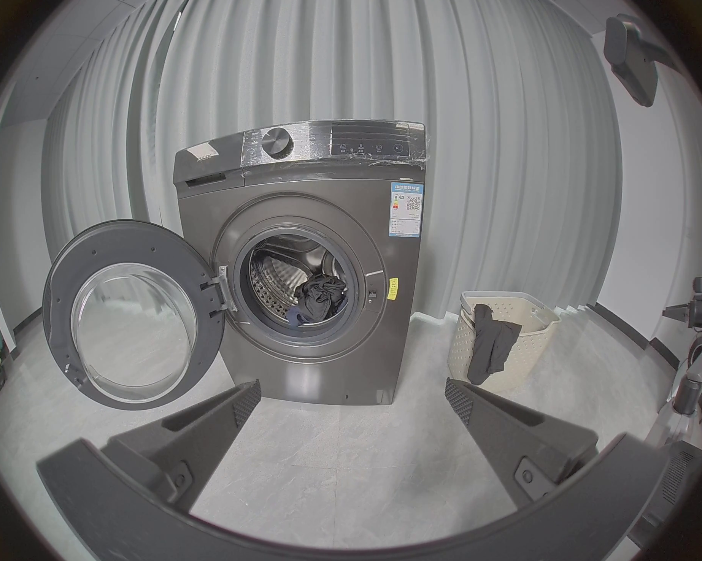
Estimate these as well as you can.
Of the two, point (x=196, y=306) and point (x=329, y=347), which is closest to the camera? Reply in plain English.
Point (x=196, y=306), it seems.
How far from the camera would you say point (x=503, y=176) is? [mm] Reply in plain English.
Its depth is about 853 millimeters.
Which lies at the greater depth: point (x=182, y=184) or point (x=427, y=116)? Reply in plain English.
Point (x=427, y=116) is the farther one.
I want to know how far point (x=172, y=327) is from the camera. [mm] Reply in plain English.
358 millimeters, roughly.
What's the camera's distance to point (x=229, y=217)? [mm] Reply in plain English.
Point (x=229, y=217) sits about 406 millimeters away.
